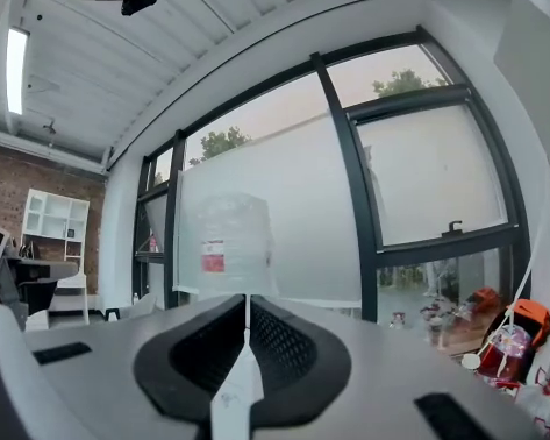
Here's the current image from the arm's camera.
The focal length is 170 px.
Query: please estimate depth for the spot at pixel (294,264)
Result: Approx. 106.7 centimetres
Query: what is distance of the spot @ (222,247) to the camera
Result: Approx. 51.5 centimetres
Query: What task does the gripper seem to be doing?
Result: Unclear; nothing is visibly being grasped.
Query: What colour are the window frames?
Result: The window frames are dark grey or black.
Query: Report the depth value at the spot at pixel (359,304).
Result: Approx. 88.2 centimetres
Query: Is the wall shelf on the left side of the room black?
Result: No, the shelf on the left wall is white.
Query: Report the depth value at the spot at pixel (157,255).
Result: Approx. 164.3 centimetres
